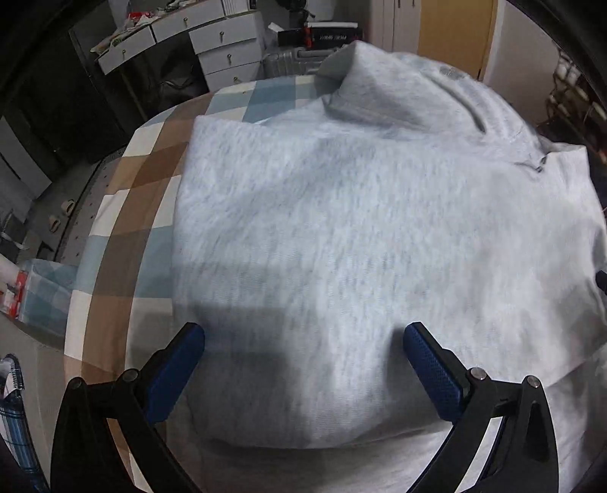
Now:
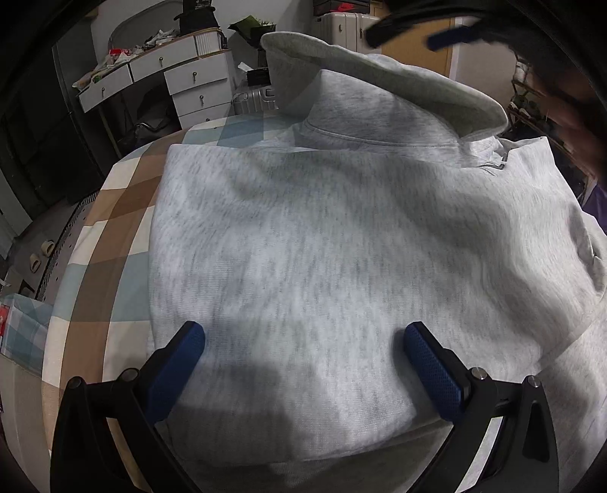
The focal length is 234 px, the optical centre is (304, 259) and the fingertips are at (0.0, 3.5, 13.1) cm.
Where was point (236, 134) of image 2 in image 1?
[266, 100]
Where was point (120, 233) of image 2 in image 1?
[143, 203]
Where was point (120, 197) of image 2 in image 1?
[143, 165]
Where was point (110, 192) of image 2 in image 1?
[132, 159]
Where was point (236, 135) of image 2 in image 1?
[266, 101]
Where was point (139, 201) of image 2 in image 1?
[163, 169]
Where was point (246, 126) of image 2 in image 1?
[275, 92]
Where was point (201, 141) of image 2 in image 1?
[229, 106]
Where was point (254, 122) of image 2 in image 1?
[284, 88]
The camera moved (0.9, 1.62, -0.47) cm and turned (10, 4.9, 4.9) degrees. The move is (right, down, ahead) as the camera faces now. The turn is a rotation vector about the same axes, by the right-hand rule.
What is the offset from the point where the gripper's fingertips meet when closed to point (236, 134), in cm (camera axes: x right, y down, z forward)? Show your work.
In image 1: (266, 100)
Lens distortion: too large to triangulate
Estimated depth ≈ 24.7 cm
Right of the camera ≈ -8.3 cm
Down from the camera ≈ -15.4 cm
From the fingertips = (right, down, depth) − fingertips = (-8.3, -15.4, 24.7) − (0.0, 3.5, 13.1) = (-8.3, -18.9, 11.6) cm
If I closed now, would that point be between the fingertips? no
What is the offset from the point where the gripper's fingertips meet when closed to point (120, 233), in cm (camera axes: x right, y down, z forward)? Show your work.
In image 1: (143, 203)
Lens distortion: too large to triangulate
Estimated depth ≈ 15.2 cm
Right of the camera ≈ -15.6 cm
Down from the camera ≈ -2.3 cm
From the fingertips = (right, down, depth) − fingertips = (-15.6, -2.3, 15.2) − (0.0, 3.5, 13.1) = (-15.6, -5.8, 2.1) cm
If I closed now, would that point be between the fingertips? no
